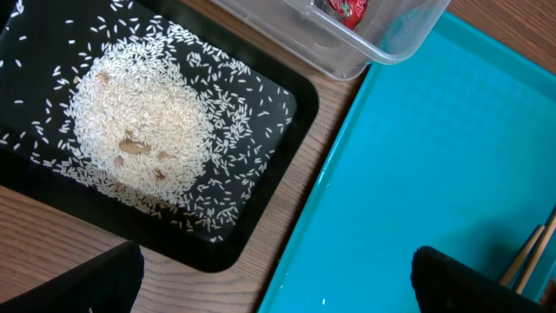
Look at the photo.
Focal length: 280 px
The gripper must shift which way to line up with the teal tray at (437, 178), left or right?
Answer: Right.
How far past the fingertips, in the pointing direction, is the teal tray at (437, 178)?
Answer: Roughly 190mm.
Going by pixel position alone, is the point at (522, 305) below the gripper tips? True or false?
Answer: True.
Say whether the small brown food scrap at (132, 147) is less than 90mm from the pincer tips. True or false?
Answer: False.
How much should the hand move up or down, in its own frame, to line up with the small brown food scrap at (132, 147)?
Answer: Down: 31mm.
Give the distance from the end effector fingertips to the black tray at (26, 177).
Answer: Roughly 255mm.
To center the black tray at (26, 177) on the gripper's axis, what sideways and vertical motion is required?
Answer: Left: 212mm, then down: 47mm.
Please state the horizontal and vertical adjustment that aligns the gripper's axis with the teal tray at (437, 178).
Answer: Right: 170mm, then down: 81mm.
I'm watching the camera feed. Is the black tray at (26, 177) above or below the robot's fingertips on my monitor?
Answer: Above.
